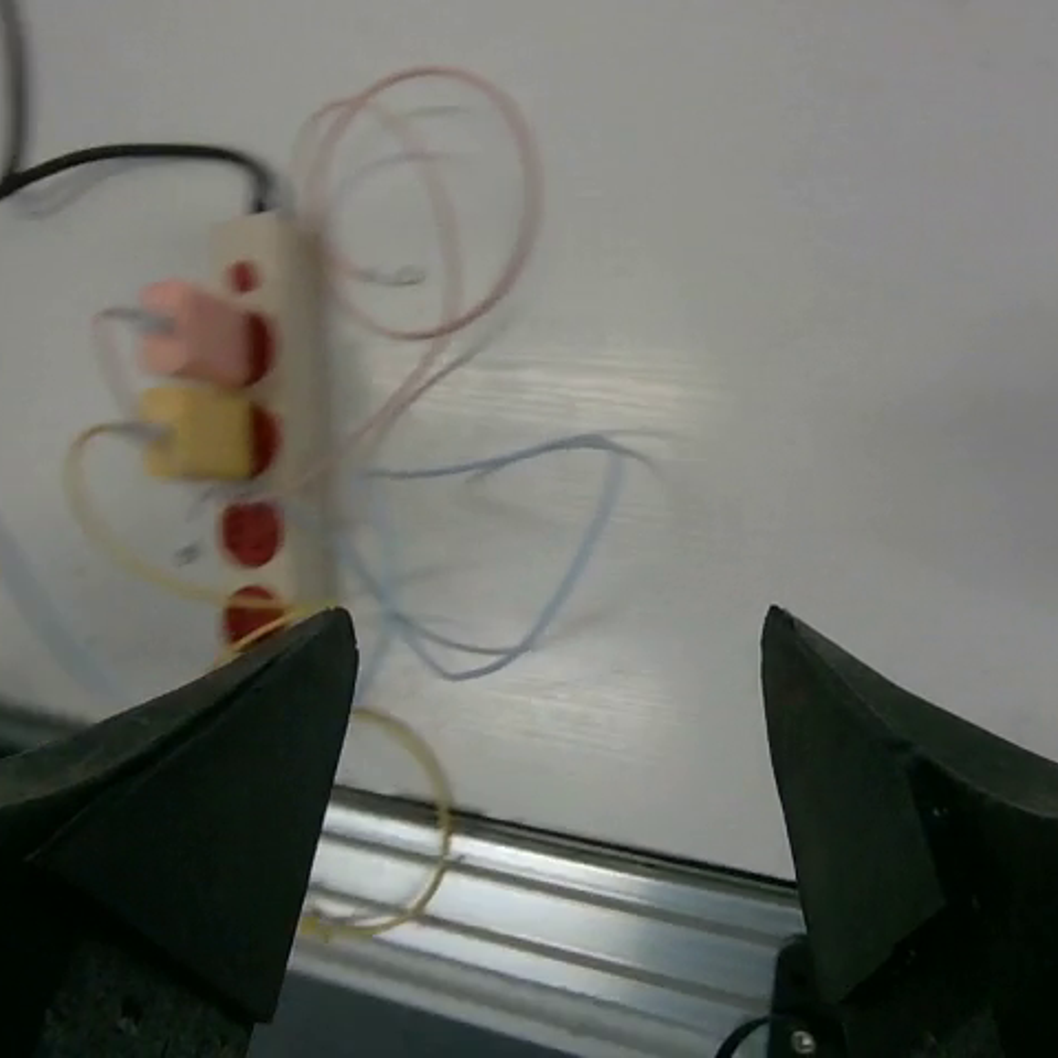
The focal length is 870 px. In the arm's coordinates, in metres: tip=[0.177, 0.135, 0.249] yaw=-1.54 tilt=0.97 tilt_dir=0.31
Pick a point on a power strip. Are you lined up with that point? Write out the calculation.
Power strip: pixel (258, 419)
Spot straight below the gripper: (781, 588)
Error right in the image: about -0.243 m
Error up in the image: about 0.079 m
Image right, in the arm's axes = (cos(yaw), sin(yaw)) = (cos(-1.54), sin(-1.54)) = (0.031, -1.000)
Image up, in the arm's axes = (-sin(yaw), cos(yaw)) = (1.000, 0.031)
Move = error right * image right + error up * image up = -0.243 * (0.031, -1.000) + 0.079 * (1.000, 0.031) = (0.071, 0.245) m
New position = tip + move = (0.177, 0.135) + (0.071, 0.245) = (0.248, 0.380) m
Distance to move = sqrt(0.071^2 + 0.245^2) = 0.255 m
Lined up (within 0.02 m)? 0.255 >= 0.02, so no
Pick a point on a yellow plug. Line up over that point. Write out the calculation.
Yellow plug: pixel (192, 430)
Spot straight below the gripper: (781, 588)
Error right in the image: about -0.244 m
Error up in the image: about 0.069 m
Image right, in the arm's axes = (cos(yaw), sin(yaw)) = (cos(-1.54), sin(-1.54)) = (0.031, -1.000)
Image up, in the arm's axes = (-sin(yaw), cos(yaw)) = (1.000, 0.031)
Move = error right * image right + error up * image up = -0.244 * (0.031, -1.000) + 0.069 * (1.000, 0.031) = (0.061, 0.246) m
New position = tip + move = (0.177, 0.135) + (0.061, 0.246) = (0.238, 0.381) m
Distance to move = sqrt(0.061^2 + 0.246^2) = 0.253 m
Lined up before moving (within 0.02 m)? 0.253 >= 0.02, so no
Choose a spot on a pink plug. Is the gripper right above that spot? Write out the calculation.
Pink plug: pixel (186, 327)
Spot straight below the gripper: (781, 588)
Error right in the image: about -0.245 m
Error up in the image: about 0.114 m
Image right, in the arm's axes = (cos(yaw), sin(yaw)) = (cos(-1.54), sin(-1.54)) = (0.031, -1.000)
Image up, in the arm's axes = (-sin(yaw), cos(yaw)) = (1.000, 0.031)
Move = error right * image right + error up * image up = -0.245 * (0.031, -1.000) + 0.114 * (1.000, 0.031) = (0.106, 0.249) m
New position = tip + move = (0.177, 0.135) + (0.106, 0.249) = (0.283, 0.384) m
Distance to move = sqrt(0.106^2 + 0.249^2) = 0.271 m
Lined up (within 0.02 m)? 0.271 >= 0.02, so no
